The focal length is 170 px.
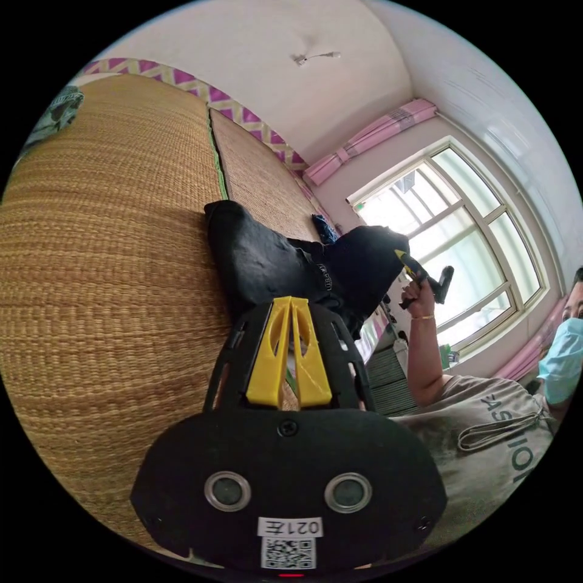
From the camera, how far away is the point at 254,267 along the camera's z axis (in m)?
0.250

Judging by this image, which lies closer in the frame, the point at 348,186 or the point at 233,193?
the point at 233,193

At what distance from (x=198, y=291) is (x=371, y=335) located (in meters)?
0.833

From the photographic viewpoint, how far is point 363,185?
173.5 centimetres

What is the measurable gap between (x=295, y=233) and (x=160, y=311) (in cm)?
54.9

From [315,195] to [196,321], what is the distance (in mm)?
2359

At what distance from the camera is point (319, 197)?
6.657 ft

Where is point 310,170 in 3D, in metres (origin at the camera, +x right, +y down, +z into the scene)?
(0.232, -1.651, 1.900)

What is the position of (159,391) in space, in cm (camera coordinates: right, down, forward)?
(-10.9, 7.8, 10.2)

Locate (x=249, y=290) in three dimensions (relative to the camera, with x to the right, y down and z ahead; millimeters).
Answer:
(-56, -7, 220)

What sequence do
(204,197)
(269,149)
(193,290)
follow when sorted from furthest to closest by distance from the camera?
(269,149)
(204,197)
(193,290)

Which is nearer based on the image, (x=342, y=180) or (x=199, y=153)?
(x=199, y=153)

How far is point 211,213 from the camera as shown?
0.240 m

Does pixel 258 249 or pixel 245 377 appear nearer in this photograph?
pixel 245 377

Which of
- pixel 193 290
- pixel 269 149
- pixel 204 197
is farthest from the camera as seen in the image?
pixel 269 149

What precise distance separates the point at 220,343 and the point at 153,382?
8.5 cm

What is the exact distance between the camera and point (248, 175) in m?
0.545

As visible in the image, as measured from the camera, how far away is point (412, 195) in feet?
5.290

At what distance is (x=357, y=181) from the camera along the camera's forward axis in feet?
5.796

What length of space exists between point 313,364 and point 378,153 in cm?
261.3

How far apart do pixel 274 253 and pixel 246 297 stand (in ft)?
0.486

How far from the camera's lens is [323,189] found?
6.539 ft

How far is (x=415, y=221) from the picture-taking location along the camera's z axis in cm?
162.1
